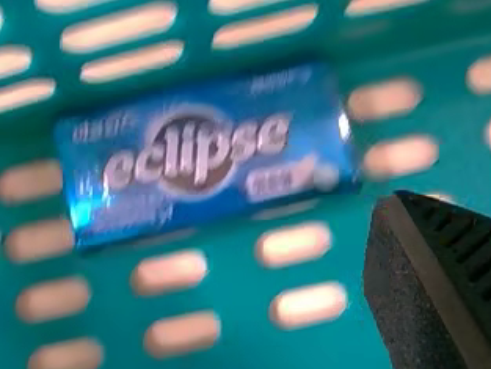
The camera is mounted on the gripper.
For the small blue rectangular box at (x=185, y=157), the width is 3.6 cm.
